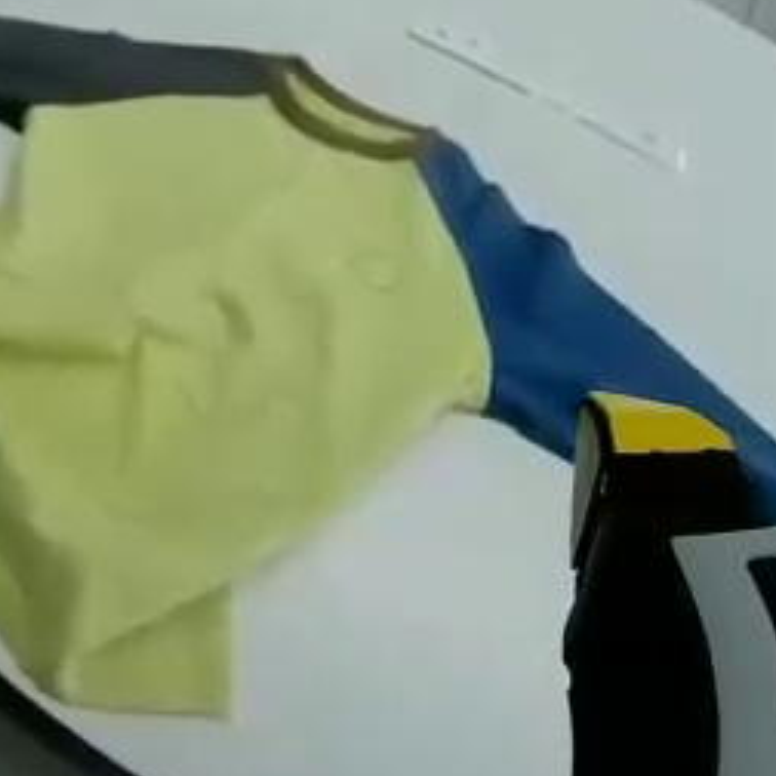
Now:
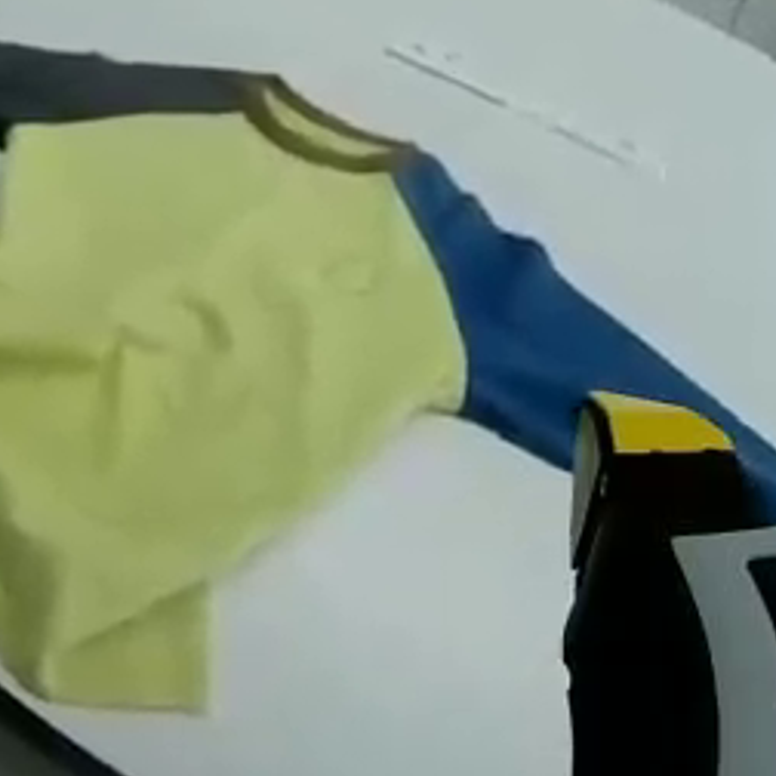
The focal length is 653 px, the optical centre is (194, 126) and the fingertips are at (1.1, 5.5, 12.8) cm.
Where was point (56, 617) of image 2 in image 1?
[77, 620]
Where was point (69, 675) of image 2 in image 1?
[88, 679]
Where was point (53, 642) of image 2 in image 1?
[74, 645]
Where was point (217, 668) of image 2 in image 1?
[239, 673]
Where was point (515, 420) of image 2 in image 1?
[539, 420]
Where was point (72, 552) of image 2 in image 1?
[93, 555]
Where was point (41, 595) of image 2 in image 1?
[62, 598]
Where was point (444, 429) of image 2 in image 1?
[470, 428]
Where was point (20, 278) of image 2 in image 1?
[36, 269]
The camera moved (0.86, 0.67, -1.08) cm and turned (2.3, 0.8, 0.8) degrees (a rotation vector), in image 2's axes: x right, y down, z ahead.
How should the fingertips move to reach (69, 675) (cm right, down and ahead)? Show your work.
Match in image 1: (88, 679)
Lens distortion: too large to triangulate
Estimated depth ≈ 17.9 cm
Right of the camera ≈ -4.8 cm
Down from the camera ≈ 20.9 cm
From the fingertips = (right, down, depth) - fingertips = (-4.8, 20.9, 17.9) - (1.1, 5.5, 12.8) = (-5.9, 15.4, 5.1) cm
Would the fingertips close on that exact spot? no
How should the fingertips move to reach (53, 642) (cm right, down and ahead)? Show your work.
Match in image 1: (74, 645)
Lens distortion: too large to triangulate
Estimated depth ≈ 18.3 cm
Right of the camera ≈ -5.2 cm
Down from the camera ≈ 19.3 cm
From the fingertips = (right, down, depth) - fingertips = (-5.2, 19.3, 18.3) - (1.1, 5.5, 12.8) = (-6.3, 13.8, 5.5) cm
Would the fingertips close on that exact spot? no
